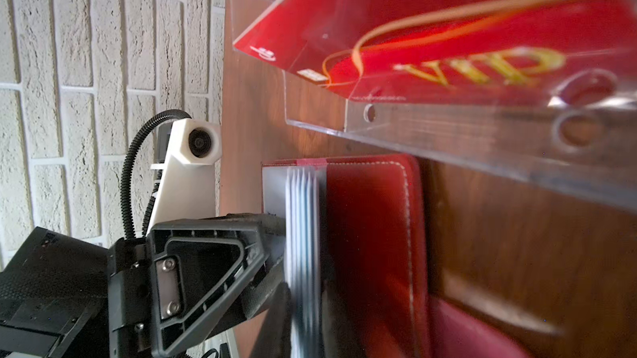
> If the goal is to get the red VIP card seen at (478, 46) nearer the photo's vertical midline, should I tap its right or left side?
Right.
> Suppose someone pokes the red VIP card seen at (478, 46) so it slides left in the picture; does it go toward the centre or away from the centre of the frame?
Toward the centre.
